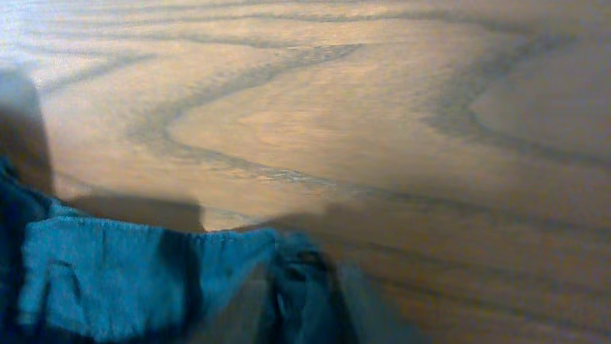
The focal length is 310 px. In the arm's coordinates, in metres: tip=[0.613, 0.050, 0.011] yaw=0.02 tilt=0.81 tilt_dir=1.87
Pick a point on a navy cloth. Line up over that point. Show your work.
Navy cloth: pixel (109, 281)
Where the gripper would land: (315, 284)
Error right in the picture ≈ -0.083 m
Error up in the picture ≈ 0.000 m
Picture right, in the arm's axes = (cos(yaw), sin(yaw)) = (cos(0.02), sin(0.02)) = (1.000, 0.020)
Picture up, in the arm's axes = (-sin(yaw), cos(yaw)) = (-0.020, 1.000)
Move = error right · picture right + error up · picture up = -0.083 · (1.000, 0.020) + 0.000 · (-0.020, 1.000) = (-0.083, -0.002) m
New position = tip + move = (0.613, 0.050) + (-0.083, -0.002) = (0.530, 0.048) m
Distance to move = √((-0.083)² + (-0.002)²) = 0.083 m
Already lined up (within 0.02 m)? 0.083 ≥ 0.02, so no
